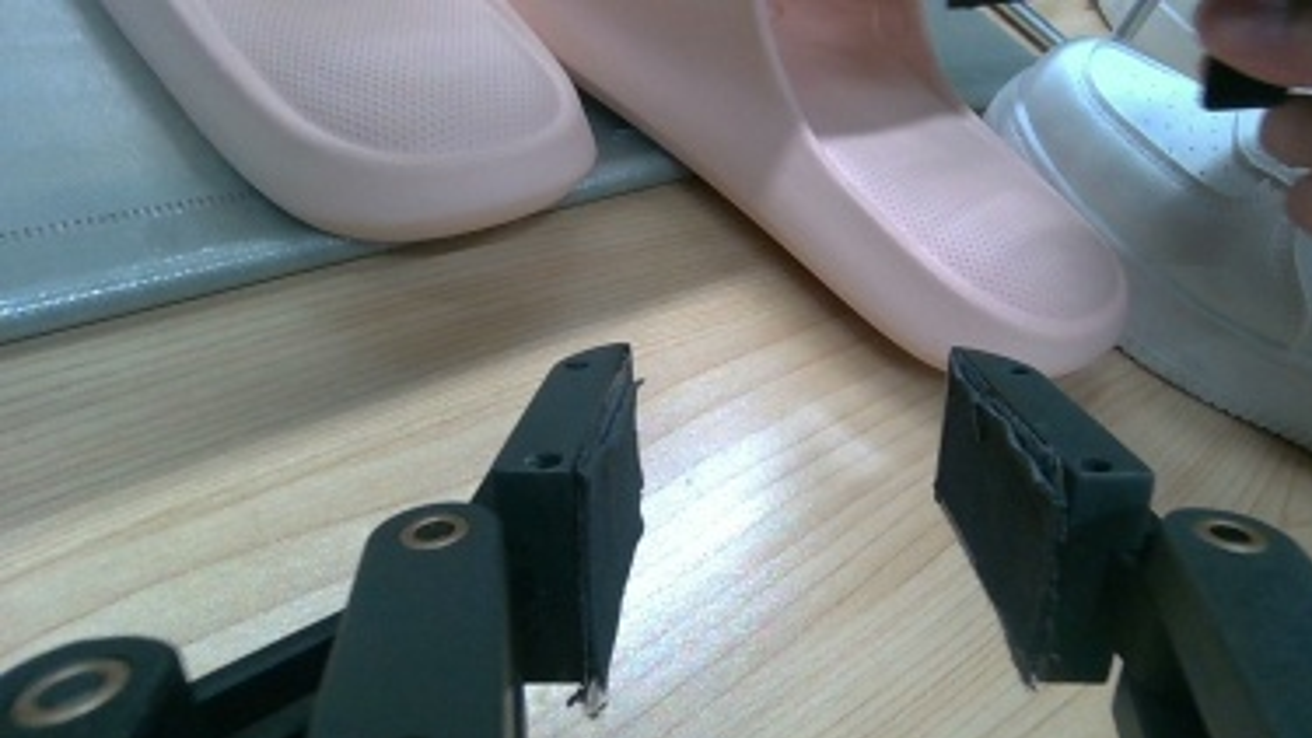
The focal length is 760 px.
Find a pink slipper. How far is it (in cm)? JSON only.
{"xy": [390, 110], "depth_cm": 17.7}
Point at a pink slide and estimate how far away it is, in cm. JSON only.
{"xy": [788, 92], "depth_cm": 20.7}
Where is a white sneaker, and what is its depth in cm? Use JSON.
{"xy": [1156, 166], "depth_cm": 24.6}
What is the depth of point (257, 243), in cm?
18.3
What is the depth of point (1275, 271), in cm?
23.7
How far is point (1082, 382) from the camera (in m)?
0.25
